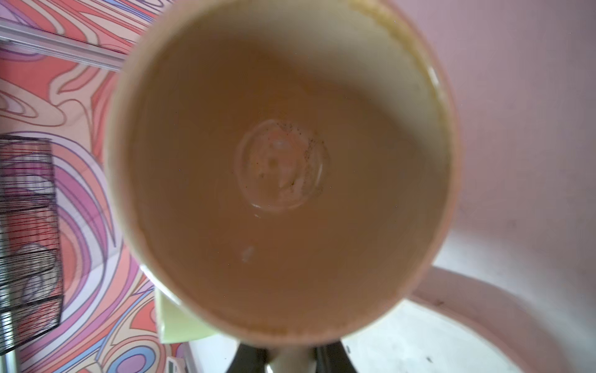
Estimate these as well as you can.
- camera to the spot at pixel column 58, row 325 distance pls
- 20.9in
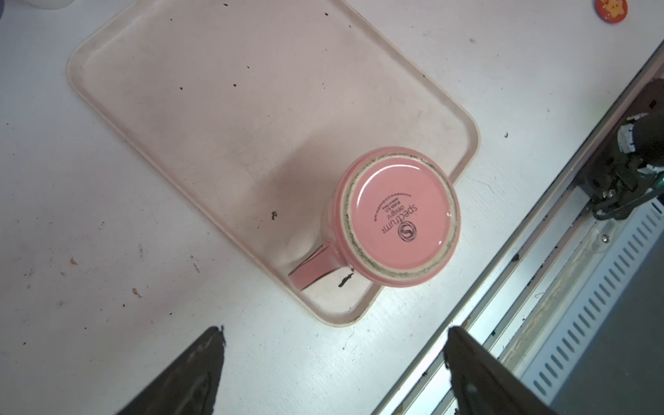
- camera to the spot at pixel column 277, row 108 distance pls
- 11.1in
